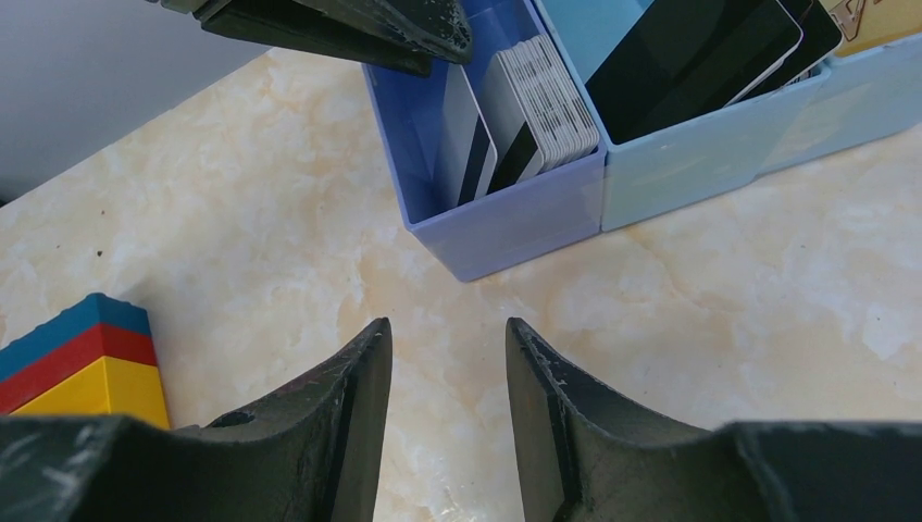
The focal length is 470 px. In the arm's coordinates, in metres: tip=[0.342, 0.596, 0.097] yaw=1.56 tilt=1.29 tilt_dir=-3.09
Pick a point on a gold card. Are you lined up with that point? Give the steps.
Gold card: pixel (875, 22)
Spot straight below the gripper: (484, 373)
Error right in the picture: about 0.153 m
Error up in the picture: about 0.103 m
Picture right, in the arm's axes = (cos(yaw), sin(yaw)) = (cos(1.56), sin(1.56)) = (0.011, 1.000)
Picture up, in the arm's axes = (-sin(yaw), cos(yaw)) = (-1.000, 0.011)
Move = error right * picture right + error up * picture up = 0.153 * (0.011, 1.000) + 0.103 * (-1.000, 0.011) = (-0.101, 0.154) m
Target = tip + move = (0.342, 0.596) + (-0.101, 0.154) = (0.241, 0.750) m
Length of the move = sqrt((-0.101)^2 + 0.154^2) = 0.184 m
Lined up (within 0.02 m)? 0.184 >= 0.02, so no
